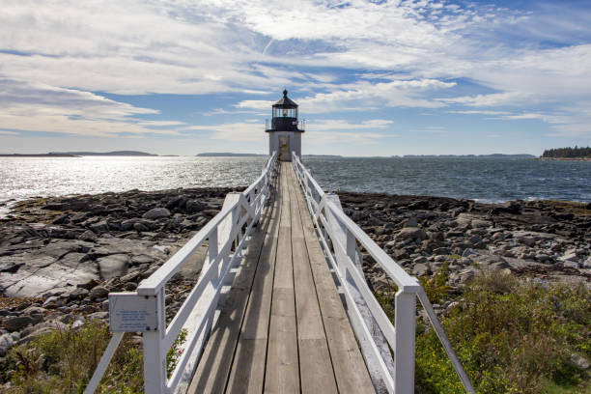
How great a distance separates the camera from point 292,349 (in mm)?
3305

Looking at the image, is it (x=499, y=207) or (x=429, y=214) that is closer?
(x=429, y=214)

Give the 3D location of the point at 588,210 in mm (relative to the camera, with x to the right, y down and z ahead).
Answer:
(17084, 760, 21266)

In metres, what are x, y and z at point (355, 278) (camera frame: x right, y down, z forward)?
(0.53, 0.72, 3.21)

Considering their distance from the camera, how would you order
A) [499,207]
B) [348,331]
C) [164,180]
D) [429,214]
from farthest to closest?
[164,180]
[499,207]
[429,214]
[348,331]

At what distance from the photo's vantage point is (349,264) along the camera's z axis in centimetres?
356

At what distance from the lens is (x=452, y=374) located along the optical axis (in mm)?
3414

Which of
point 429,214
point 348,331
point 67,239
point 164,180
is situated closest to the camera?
point 348,331

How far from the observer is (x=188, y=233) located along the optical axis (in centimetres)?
1336

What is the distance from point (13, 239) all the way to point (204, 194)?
15.1 metres

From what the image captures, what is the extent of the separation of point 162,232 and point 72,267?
15.2 feet

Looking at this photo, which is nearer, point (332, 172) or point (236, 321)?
point (236, 321)

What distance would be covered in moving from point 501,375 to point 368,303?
2296 millimetres

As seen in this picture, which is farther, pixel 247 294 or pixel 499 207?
pixel 499 207

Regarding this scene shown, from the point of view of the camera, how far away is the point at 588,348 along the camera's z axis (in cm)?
474

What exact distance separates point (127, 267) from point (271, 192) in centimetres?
614

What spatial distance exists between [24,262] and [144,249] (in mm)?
2815

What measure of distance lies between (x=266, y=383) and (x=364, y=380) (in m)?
0.77

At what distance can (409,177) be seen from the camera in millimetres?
51312

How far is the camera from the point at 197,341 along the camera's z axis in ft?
10.6

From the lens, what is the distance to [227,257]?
4812mm

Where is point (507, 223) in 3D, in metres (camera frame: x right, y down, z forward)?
(9.74, 1.22, 16.77)

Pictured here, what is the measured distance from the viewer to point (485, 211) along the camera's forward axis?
2055cm
